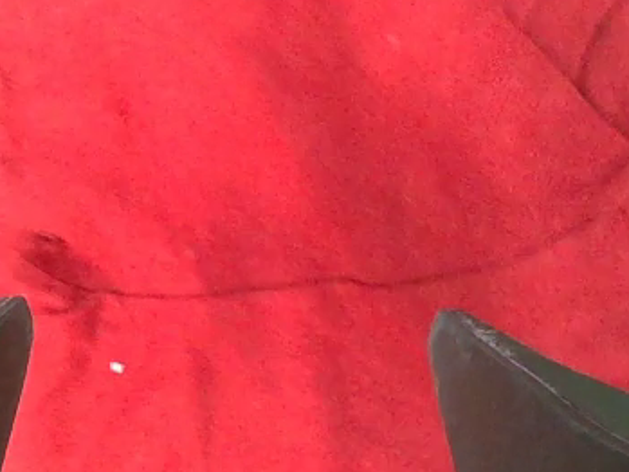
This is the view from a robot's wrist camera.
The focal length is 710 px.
From the end effector fingertips to the red fabric seen at 197,85 it is twelve centimetres.
